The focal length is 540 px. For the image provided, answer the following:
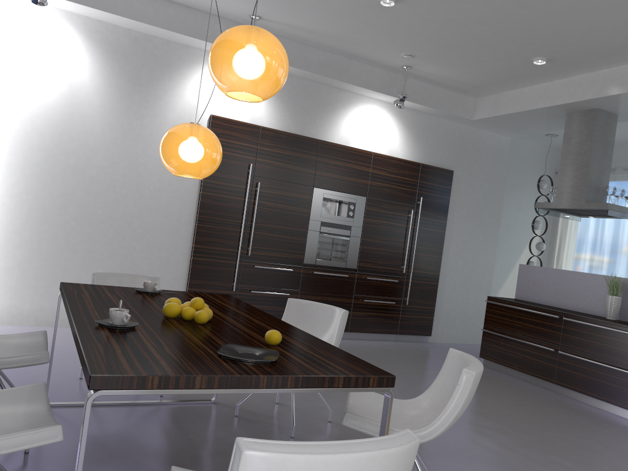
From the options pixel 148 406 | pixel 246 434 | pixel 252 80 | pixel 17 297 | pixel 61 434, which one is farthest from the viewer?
pixel 17 297

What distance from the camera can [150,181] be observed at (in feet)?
19.5

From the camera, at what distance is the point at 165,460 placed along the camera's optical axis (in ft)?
9.44

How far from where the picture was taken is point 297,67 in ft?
20.8

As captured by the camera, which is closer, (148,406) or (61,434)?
(61,434)

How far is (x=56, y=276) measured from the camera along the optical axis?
5.57m

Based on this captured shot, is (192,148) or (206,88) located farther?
(206,88)

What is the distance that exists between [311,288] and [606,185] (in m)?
3.72

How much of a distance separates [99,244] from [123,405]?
2.57 meters

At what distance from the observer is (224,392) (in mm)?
1813

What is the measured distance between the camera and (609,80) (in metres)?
5.80

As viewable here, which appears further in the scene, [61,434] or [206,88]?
[206,88]

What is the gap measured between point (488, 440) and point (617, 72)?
13.7 ft

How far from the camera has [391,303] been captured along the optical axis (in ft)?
24.4

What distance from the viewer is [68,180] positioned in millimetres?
5572

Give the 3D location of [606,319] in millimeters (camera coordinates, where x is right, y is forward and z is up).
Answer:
(2994, 5572, -858)

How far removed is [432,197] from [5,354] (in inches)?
234

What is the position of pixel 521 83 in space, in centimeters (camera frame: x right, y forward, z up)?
(255, 668, 187)

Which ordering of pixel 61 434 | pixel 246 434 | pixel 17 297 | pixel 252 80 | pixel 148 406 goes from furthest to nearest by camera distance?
pixel 17 297 > pixel 148 406 > pixel 246 434 > pixel 252 80 > pixel 61 434

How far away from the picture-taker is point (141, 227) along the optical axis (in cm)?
593

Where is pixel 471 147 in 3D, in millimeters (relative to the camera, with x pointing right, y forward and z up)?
(2327, 8014, 1297)

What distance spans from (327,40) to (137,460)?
15.8ft

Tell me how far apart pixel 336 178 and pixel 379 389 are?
5009 millimetres
